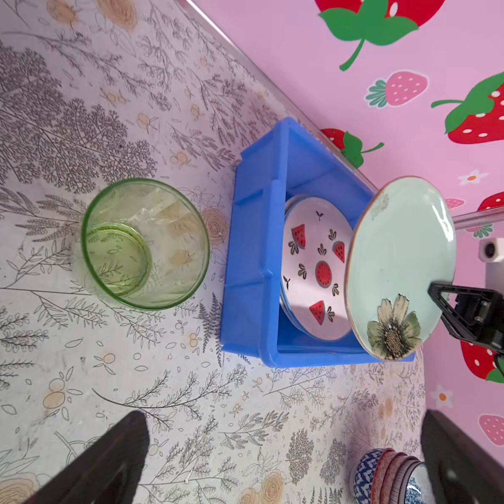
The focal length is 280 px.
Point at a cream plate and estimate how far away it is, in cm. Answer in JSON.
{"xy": [403, 242], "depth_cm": 34.5}
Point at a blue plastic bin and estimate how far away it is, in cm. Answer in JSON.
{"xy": [274, 179], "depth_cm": 28.0}
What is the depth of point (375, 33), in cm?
39.9
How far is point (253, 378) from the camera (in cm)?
35.2
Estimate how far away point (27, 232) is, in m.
0.213
